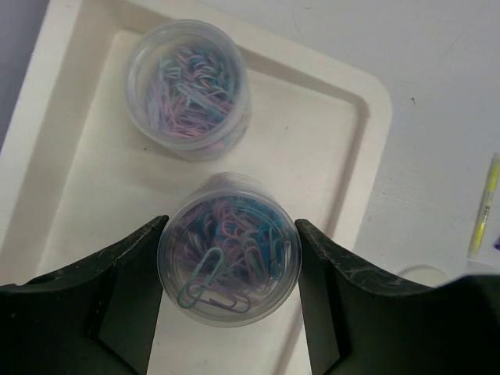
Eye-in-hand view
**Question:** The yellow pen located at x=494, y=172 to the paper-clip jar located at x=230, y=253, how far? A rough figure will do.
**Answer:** 48 centimeters.

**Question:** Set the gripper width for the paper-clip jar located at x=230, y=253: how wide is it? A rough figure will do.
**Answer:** 6 centimeters.

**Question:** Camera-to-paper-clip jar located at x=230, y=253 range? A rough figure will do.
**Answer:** 12 centimeters.

